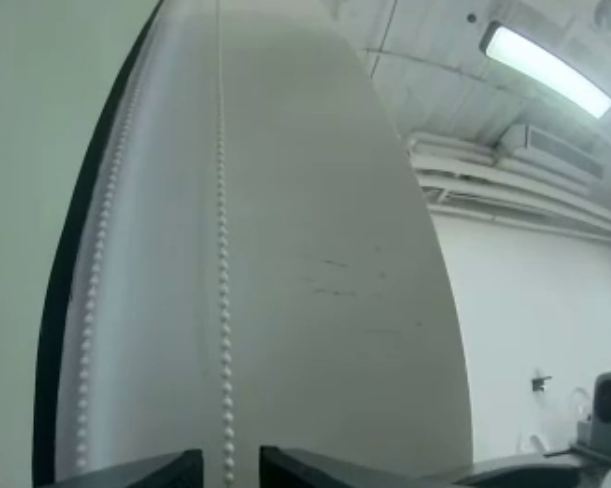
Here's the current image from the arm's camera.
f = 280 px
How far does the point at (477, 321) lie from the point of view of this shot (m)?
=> 1.915 m or so.
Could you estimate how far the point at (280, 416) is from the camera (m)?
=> That's 0.115 m.
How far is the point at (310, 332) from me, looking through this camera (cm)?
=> Around 14.1 cm.
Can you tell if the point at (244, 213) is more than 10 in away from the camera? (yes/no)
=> No.
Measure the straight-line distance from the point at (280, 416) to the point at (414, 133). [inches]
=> It comes to 88.8 in.
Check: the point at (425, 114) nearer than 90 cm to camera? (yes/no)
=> No.
